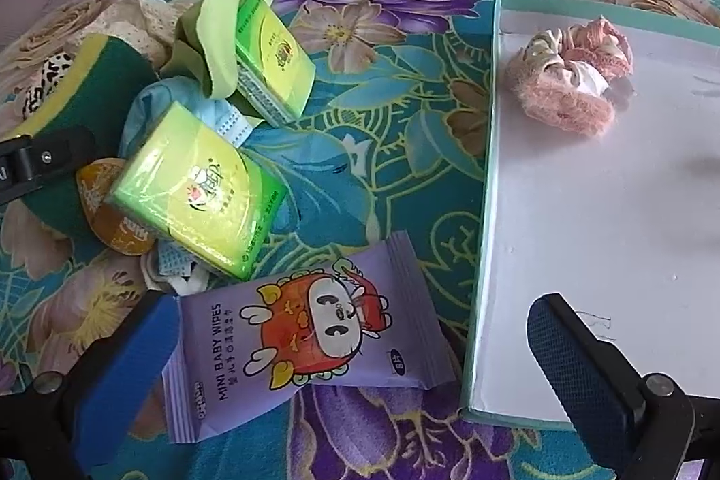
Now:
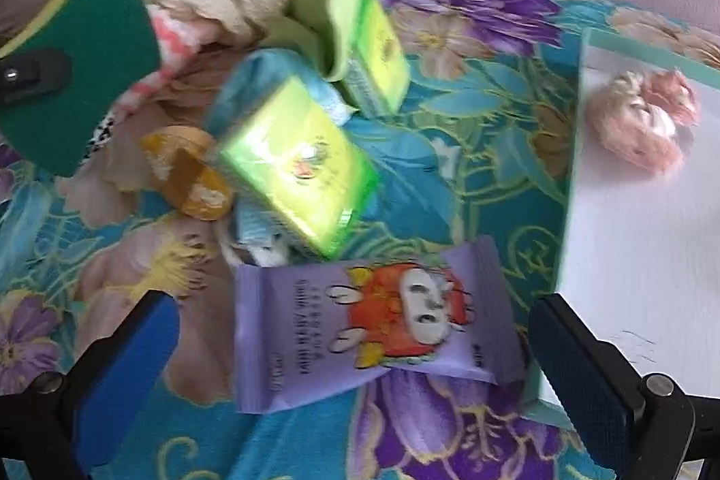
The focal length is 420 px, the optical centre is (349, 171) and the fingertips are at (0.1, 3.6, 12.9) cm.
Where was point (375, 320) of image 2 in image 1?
[285, 338]
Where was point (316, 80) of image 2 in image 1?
[207, 100]
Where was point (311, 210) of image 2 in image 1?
[214, 234]
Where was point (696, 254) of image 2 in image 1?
[646, 212]
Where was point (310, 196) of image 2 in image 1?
[209, 220]
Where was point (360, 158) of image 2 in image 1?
[258, 173]
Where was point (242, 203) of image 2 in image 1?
[158, 235]
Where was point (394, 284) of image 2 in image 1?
[302, 298]
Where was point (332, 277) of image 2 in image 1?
[244, 298]
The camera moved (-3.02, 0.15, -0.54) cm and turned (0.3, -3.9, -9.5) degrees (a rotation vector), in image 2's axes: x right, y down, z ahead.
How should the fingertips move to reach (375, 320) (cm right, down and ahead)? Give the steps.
In image 1: (285, 338)
Lens distortion: too large to triangulate
Estimated depth ≈ 13.7 cm
Right of the camera ≈ 0.9 cm
Down from the camera ≈ 5.1 cm
From the fingertips = (right, down, depth) - fingertips = (0.9, 5.1, 13.7) - (0.1, 3.6, 12.9) = (0.8, 1.5, 0.8) cm
Between the fingers? maybe
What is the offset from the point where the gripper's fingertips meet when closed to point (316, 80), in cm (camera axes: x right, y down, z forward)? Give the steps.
In image 1: (207, 100)
Lens distortion: too large to triangulate
Estimated depth ≈ 19.7 cm
Right of the camera = (x - centre x) × depth / focal length = (316 - 349) × 19.7 / 420 = -1.5 cm
Down from the camera = (y - centre y) × depth / focal length = (80 - 171) × 19.7 / 420 = -4.3 cm
From the fingertips = (right, down, depth) - fingertips = (-1.5, -4.3, 19.7) - (0.1, 3.6, 12.9) = (-1.6, -7.9, 6.8) cm
Between the fingers? no
